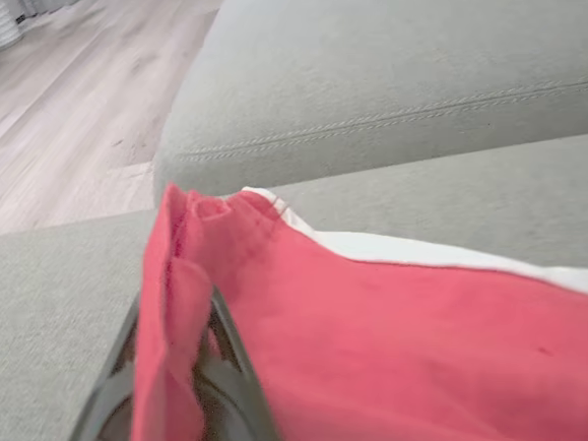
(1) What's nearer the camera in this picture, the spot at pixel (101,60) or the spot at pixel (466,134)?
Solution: The nearer one is the spot at pixel (466,134).
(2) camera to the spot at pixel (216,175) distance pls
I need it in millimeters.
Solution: It's 481 millimetres away.
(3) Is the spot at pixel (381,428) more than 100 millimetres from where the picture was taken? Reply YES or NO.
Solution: YES
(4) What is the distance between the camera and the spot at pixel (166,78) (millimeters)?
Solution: Maybe 1636 millimetres.
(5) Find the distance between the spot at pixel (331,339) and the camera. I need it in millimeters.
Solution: Close to 163 millimetres.
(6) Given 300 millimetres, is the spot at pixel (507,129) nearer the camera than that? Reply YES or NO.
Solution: NO
